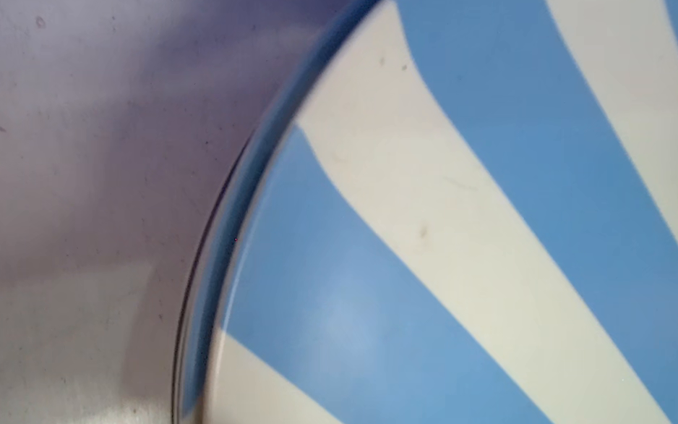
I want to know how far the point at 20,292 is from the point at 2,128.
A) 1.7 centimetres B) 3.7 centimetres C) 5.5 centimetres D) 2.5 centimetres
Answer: B) 3.7 centimetres
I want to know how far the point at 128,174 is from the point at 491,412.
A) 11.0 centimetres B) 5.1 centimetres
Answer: A) 11.0 centimetres
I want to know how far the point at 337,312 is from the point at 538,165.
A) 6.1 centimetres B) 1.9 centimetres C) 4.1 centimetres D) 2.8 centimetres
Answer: A) 6.1 centimetres
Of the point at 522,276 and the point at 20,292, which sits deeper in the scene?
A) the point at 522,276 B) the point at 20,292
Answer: A) the point at 522,276
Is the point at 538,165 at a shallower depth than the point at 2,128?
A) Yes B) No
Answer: B) No
